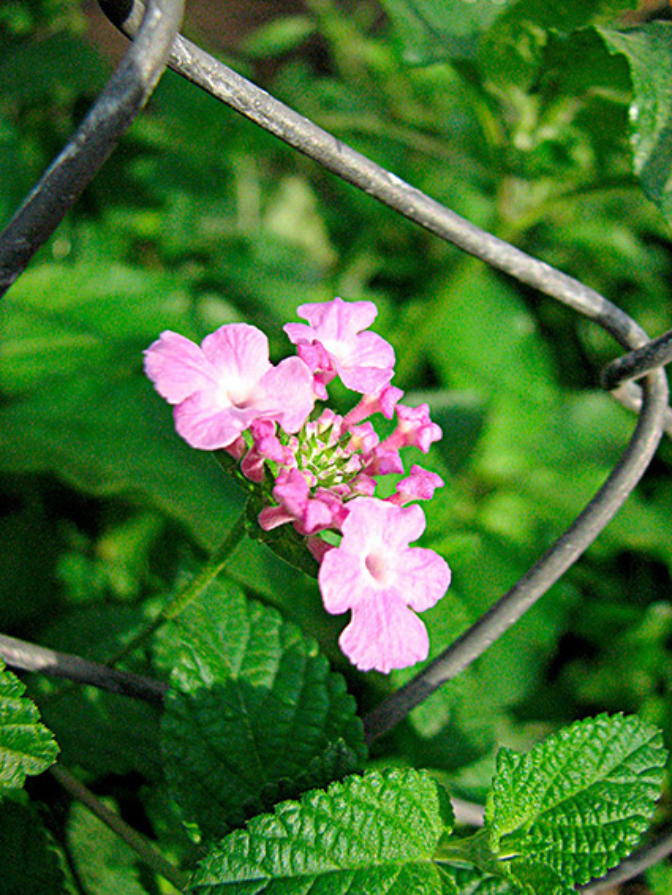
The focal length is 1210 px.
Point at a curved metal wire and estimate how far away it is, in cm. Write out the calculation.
Location: (538, 571)
Edges: (373, 739), (664, 378)
Size in the image = sqrt((664 - 373)**2 + (739 - 378)**2) = 464 px
Actual size ~ 4.5 cm
Distance from the camera = focal length * actual size / size in the image = 1210 * 4.5 / 464 = 11.7 cm
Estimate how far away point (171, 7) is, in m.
0.09
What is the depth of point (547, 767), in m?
0.11
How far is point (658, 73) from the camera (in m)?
0.13
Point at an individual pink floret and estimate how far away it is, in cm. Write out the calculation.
Location: (383, 584)
Edges: (380, 500), (386, 672)
Size in the image = sqrt((386 - 380)**2 + (672 - 500)**2) = 172 px
Actual size ~ 1.4 cm
Distance from the camera = focal length * actual size / size in the image = 1210 * 1.4 / 172 = 9.8 cm
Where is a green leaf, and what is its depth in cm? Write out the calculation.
Location: (252, 712)
Edges: (233, 585), (261, 810)
Size in the image = sqrt((261 - 233)**2 + (810 - 585)**2) = 227 px
Actual size ~ 2.2 cm
Distance from the camera = focal length * actual size / size in the image = 1210 * 2.2 / 227 = 11.7 cm
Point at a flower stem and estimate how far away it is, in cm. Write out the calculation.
Location: (188, 589)
Edges: (114, 664), (244, 514)
Size in the image = sqrt((244 - 114)**2 + (664 - 514)**2) = 198 px
Actual size ~ 1.8 cm
Distance from the camera = focal length * actual size / size in the image = 1210 * 1.8 / 198 = 11.0 cm
